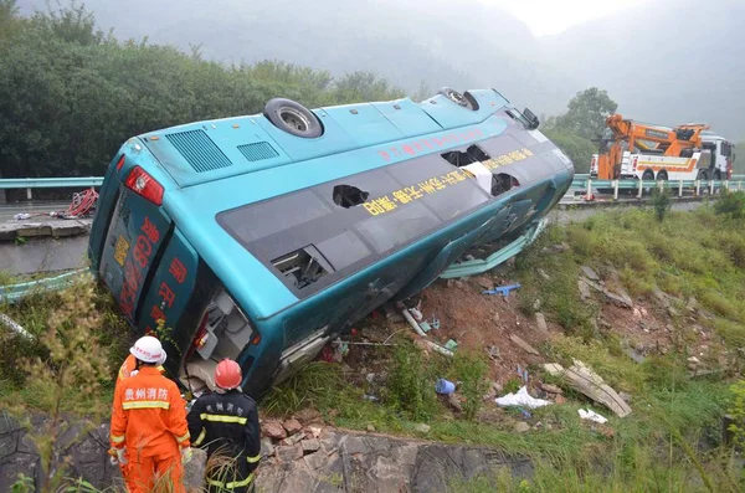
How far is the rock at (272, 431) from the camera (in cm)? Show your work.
Edges: (261, 430), (285, 430)
Actual size ~ 17.2 cm
Size in pixels = 285 - 261 = 24 px
Focal length ~ 540 px
Depth = focal length * actual size / size in pixels = 540 * 17.2 / 24 = 387.0 cm
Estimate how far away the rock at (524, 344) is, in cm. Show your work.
Edges: (509, 334), (537, 355)
Actual size ~ 41.9 cm
Size in pixels = sqrt((537 - 509)**2 + (355 - 334)**2) = 35 px
Depth = focal length * actual size / size in pixels = 540 * 41.9 / 35 = 646.5 cm
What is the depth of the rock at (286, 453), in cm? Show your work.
Edges: (273, 457), (303, 454)
Actual size ~ 20.2 cm
Size in pixels = sqrt((303 - 273)**2 + (457 - 454)**2) = 30 px
Depth = focal length * actual size / size in pixels = 540 * 20.2 / 30 = 363.6 cm
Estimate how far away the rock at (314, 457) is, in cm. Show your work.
Edges: (306, 465), (326, 453)
Actual size ~ 16.1 cm
Size in pixels = sqrt((326 - 306)**2 + (465 - 453)**2) = 23 px
Depth = focal length * actual size / size in pixels = 540 * 16.1 / 23 = 378.0 cm
